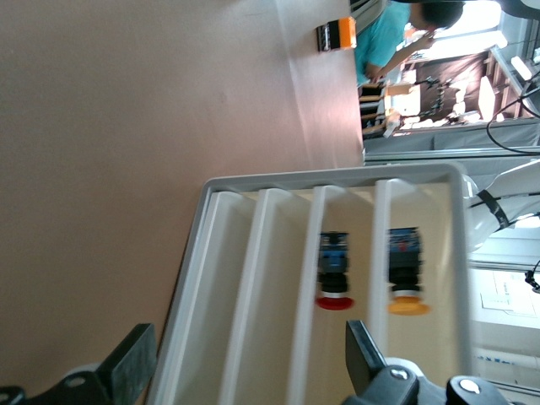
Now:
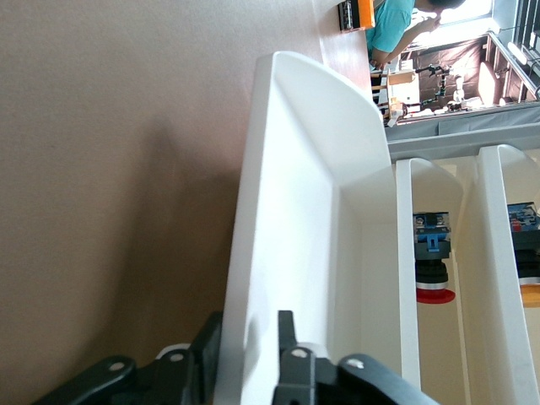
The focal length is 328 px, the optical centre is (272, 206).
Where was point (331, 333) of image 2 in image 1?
[245, 331]
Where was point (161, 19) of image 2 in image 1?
[108, 68]
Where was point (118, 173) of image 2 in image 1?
[59, 195]
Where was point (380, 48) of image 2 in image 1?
[373, 62]
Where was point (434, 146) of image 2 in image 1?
[344, 176]
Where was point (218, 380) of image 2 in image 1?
moved
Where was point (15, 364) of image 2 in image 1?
out of view
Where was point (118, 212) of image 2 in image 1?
[57, 225]
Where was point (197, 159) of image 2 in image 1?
[139, 180]
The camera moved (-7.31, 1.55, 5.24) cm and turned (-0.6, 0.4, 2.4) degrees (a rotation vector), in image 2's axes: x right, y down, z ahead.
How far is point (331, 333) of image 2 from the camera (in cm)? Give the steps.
Match in image 1: (245, 331)
Lens distortion: small
Corrected for the turn = (245, 331) rotated by (0.6, -0.4, -2.4) degrees = (248, 328)
Shift in x = 248 − 331 = -83 px
Pixels from centre = 248 − 272 = -24 px
Depth = (focal length × move right − pixels from centre × move ahead) ÷ shift = (328 × (-7.31) − (-24) × 5.24) ÷ (-83) = (-2397.68 − (-125.76)) ÷ (-83) = -2271.92 ÷ (-83) = 27.4 cm
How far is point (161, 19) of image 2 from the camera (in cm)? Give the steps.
Match in image 1: (108, 68)
Lens distortion: small
Corrected for the turn = (108, 68) rotated by (0.6, -0.4, -2.4) degrees = (99, 71)
Shift in x = 99 − 161 = -62 px
Pixels from centre = 99 − 272 = -173 px
Depth = (focal length × move right − pixels from centre × move ahead) ÷ shift = (328 × (-7.31) − (-173) × 5.24) ÷ (-62) = (-2397.68 − (-906.52)) ÷ (-62) = -1491.16 ÷ (-62) = 24.1 cm
